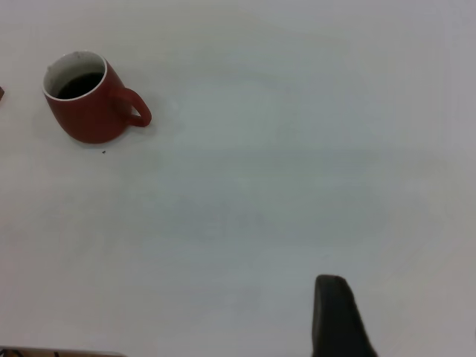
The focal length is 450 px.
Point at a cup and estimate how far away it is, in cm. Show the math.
Pixel: (97, 115)
Edge pixels: (63, 128), (118, 77)
Size in the image = √((118 − 63)² + (128 − 77)²) = 75 px
True size ≈ 9.6 cm
Distance from the camera = focal length × true size ÷ size in the image = 450 × 9.6 ÷ 75 = 57.6 cm
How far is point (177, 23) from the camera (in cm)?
69.3
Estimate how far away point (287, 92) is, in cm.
61.0
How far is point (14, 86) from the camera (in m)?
0.651
